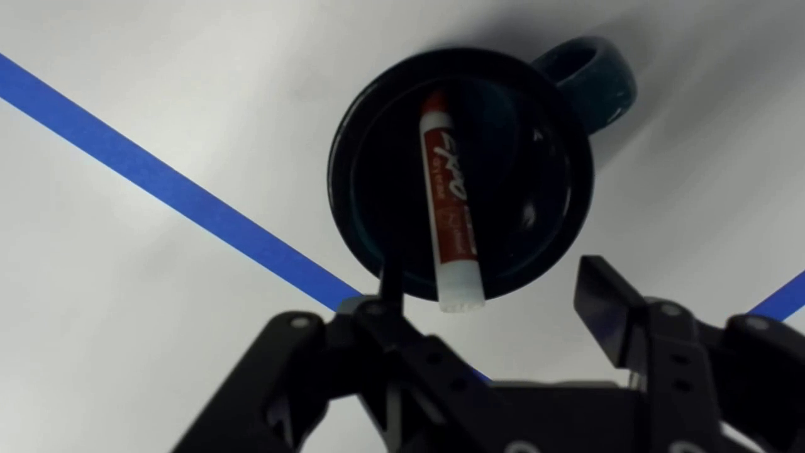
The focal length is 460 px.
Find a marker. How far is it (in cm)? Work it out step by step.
Pixel: (449, 202)
Edge pixels: (428, 205), (466, 199)
Apparent span = sqrt((466 - 428)^2 + (205 - 199)^2) = 38 px
True span ≈ 1.7 cm
Distance = focal length * true span / apparent span = 460 * 1.7 / 38 = 20.6 cm
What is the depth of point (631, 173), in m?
0.27
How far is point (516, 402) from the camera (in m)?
0.09
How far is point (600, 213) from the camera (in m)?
0.28
